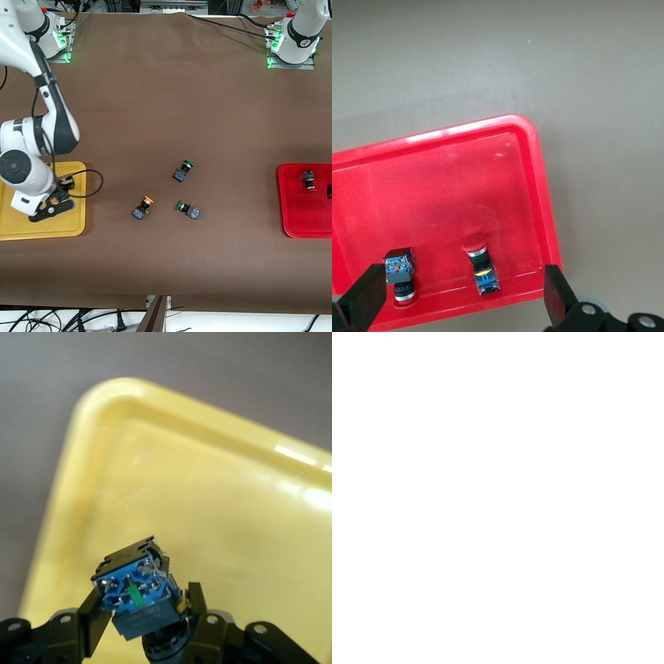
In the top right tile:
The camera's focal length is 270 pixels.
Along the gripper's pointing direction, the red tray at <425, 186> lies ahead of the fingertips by 8.5 in.
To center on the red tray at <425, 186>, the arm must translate left.
